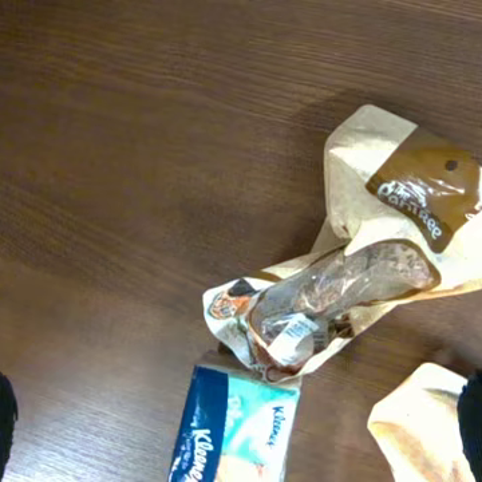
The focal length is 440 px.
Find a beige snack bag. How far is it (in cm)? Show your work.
Location: (438, 233)
Endpoints: (261, 372), (472, 161)
Span in the image = sqrt((472 - 261)**2 + (372 - 161)**2) = 298 px
Physical span ~ 19.7 cm
Distance from the camera = focal length * physical span / span in the image = 440 * 19.7 / 298 = 29.1 cm
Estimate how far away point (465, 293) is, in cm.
31.6
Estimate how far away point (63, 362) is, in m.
0.372
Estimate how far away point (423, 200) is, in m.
0.287
